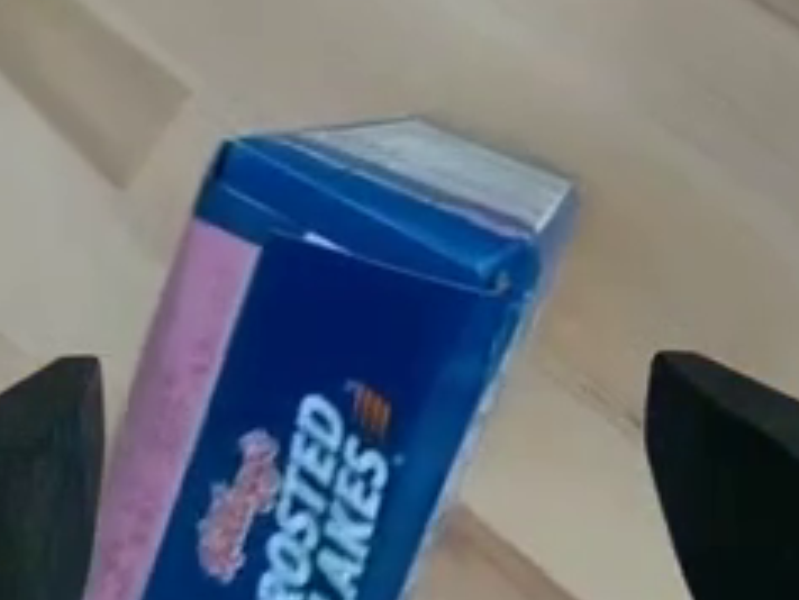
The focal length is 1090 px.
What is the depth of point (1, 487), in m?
0.079
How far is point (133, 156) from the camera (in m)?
0.266
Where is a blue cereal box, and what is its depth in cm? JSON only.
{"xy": [372, 241], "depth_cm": 12.5}
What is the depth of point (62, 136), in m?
0.271
